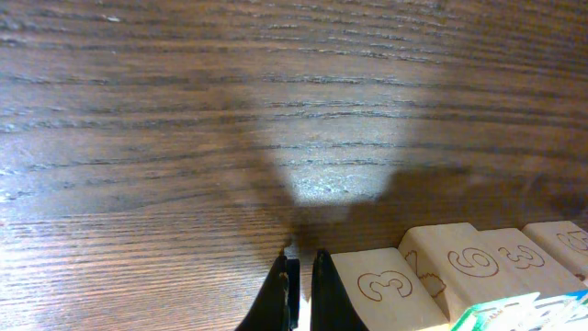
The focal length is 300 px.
How far away from the viewer does point (554,261) sit?
Answer: roughly 11.0 centimeters
How far away from the viewer does point (295,196) sit?
Answer: roughly 8.4 centimeters
How far away from the viewer does point (340,203) sit?
Answer: roughly 9.0 centimeters
How far away from the viewer does point (170,215) sit?
Answer: roughly 7.6 centimeters
How far away from the viewer does point (28,104) sit?
Answer: roughly 5.4 centimeters
How far away from the viewer does point (399,43) sit?
Answer: roughly 6.8 centimeters
What's the distance from my viewpoint to point (306,42)?
Answer: roughly 6.2 centimeters
What is the distance between point (399,43) and point (340,203), measured point to point?
Answer: roughly 4.6 centimeters
